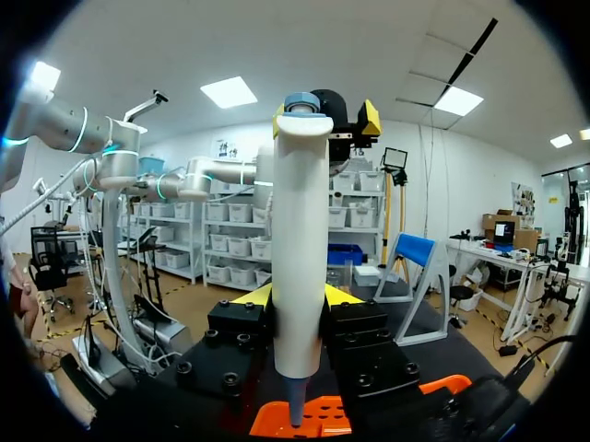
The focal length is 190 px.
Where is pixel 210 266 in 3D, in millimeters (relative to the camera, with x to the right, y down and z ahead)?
(-1207, 705, 2407)

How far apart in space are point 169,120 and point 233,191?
1973 millimetres

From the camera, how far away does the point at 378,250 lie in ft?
8.22

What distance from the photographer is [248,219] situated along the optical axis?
96.89 inches

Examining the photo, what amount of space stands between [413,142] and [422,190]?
773 millimetres

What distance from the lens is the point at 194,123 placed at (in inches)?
112.18

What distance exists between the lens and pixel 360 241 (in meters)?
2.66

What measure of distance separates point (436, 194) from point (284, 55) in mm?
2795

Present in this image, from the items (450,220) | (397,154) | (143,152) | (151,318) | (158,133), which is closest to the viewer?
(151,318)

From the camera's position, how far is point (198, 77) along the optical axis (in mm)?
1656

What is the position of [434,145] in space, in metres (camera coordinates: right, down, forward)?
(2.215, -1.130, 2.466)

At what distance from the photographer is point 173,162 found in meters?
3.22

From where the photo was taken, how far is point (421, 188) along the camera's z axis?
98.22 inches

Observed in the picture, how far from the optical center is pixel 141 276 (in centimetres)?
222.8

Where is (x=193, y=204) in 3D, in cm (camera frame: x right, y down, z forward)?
(-151.2, -14.6, 249.4)

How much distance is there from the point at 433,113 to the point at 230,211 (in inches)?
128.63

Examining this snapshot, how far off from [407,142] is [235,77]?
102.06 inches

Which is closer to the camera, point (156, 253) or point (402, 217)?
point (402, 217)

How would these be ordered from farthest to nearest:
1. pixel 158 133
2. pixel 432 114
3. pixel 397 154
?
pixel 158 133 > pixel 432 114 > pixel 397 154

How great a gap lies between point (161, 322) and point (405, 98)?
3363 millimetres

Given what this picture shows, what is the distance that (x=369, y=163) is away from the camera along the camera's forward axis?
103.36 inches

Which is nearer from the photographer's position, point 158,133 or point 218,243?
point 218,243

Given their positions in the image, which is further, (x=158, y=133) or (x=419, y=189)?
(x=158, y=133)
